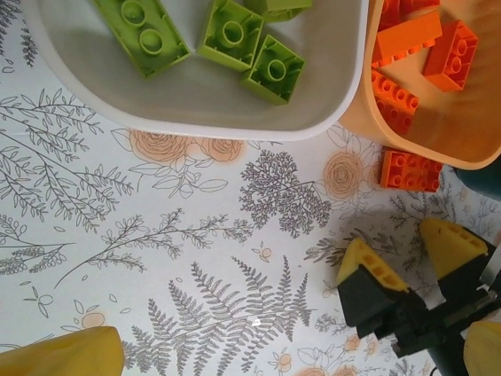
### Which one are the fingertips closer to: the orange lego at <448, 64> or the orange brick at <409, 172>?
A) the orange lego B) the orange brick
B)

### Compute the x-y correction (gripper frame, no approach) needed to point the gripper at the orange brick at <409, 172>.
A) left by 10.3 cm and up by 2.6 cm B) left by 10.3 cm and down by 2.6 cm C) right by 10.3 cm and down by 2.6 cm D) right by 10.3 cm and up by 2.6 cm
C)

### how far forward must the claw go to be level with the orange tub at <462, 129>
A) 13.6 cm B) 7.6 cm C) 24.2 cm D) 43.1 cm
C)

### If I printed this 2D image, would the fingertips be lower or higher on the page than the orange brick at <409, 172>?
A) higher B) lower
B)

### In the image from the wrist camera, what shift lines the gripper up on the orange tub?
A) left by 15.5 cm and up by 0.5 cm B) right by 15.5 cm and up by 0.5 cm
B)

